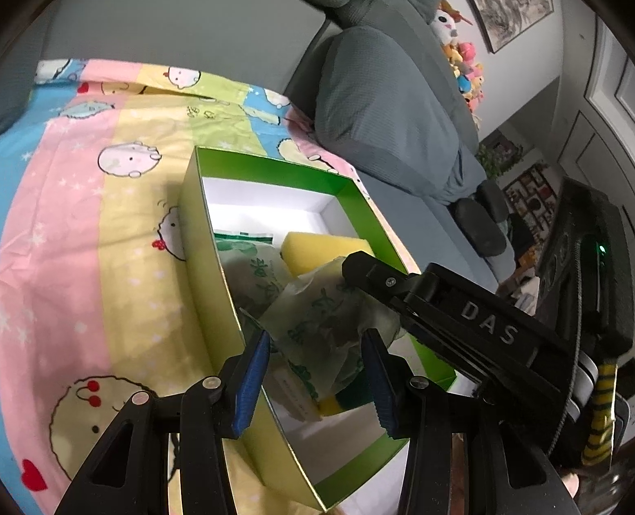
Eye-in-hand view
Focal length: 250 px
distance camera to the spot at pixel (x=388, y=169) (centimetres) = 63
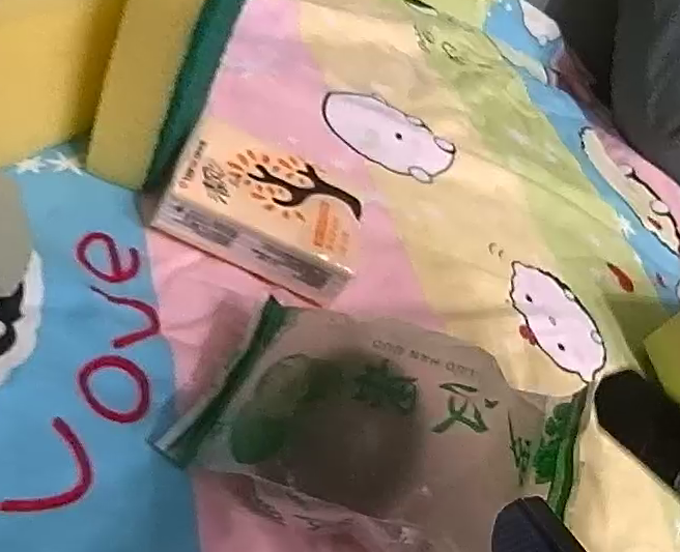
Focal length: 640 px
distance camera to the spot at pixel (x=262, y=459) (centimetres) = 15
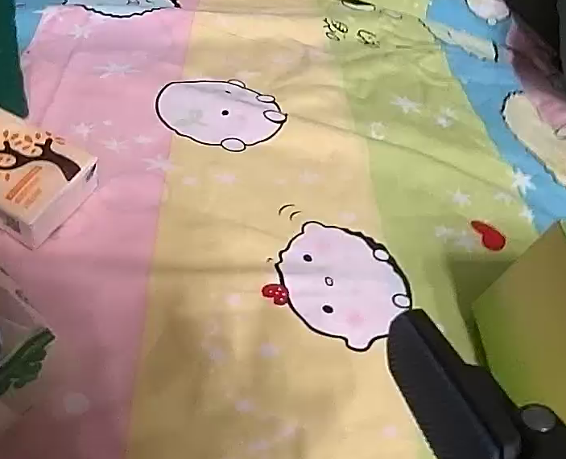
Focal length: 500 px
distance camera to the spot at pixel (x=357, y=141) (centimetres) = 31
